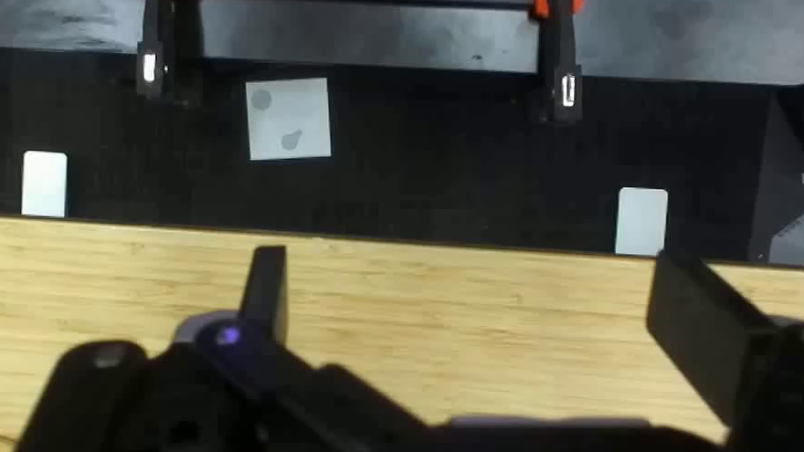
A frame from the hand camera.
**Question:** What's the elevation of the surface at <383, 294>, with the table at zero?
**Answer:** 0.0 inches

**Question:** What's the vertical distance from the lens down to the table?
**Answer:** 14.5 inches

